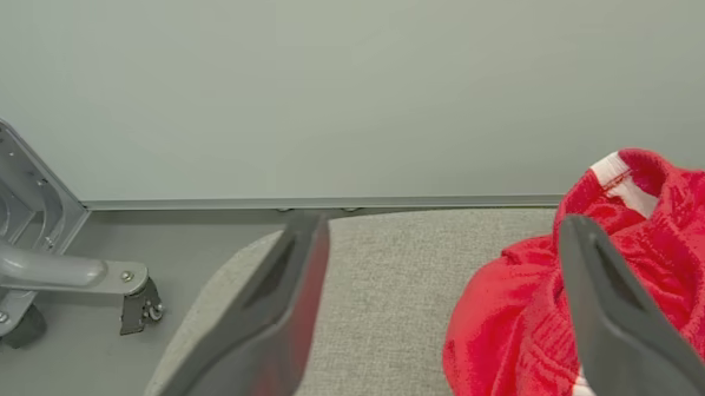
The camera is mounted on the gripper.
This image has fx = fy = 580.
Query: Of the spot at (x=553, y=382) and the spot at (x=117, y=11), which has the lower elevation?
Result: The spot at (x=117, y=11)
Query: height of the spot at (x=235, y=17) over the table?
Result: Around 20 millimetres
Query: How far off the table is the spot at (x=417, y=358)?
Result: Around 0 millimetres
